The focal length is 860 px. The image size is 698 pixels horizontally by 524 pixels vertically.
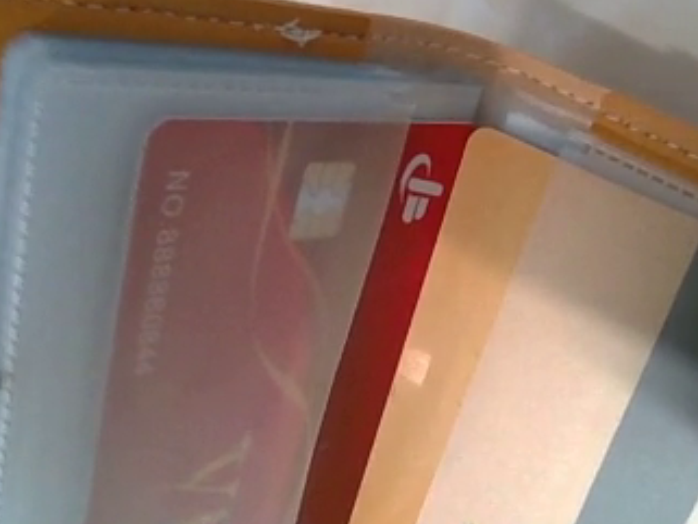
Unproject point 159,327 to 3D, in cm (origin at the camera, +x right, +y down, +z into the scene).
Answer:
(-2.2, 0.8, 10.0)

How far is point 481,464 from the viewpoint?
13.7 centimetres

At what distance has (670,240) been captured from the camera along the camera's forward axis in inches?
4.37

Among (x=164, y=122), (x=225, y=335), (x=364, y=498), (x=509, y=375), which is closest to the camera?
(x=164, y=122)

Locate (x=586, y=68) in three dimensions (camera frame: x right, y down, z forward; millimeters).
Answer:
(35, -28, 125)

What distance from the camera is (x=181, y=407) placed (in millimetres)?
109

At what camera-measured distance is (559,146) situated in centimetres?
12.1

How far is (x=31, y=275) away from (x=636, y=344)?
0.08 metres

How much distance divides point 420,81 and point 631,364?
48mm

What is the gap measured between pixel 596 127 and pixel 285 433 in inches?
2.49

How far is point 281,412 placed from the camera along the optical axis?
12.7 cm

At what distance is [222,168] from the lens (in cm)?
9.5

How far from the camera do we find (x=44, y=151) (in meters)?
0.08

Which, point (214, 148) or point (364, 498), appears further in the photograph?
point (364, 498)

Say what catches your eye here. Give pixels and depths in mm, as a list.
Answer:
- red card (372, 348): 137 mm
- tan card (516, 412): 131 mm

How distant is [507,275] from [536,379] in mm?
16

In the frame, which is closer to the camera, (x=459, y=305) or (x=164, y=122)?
(x=164, y=122)

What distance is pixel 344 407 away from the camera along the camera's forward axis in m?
0.14
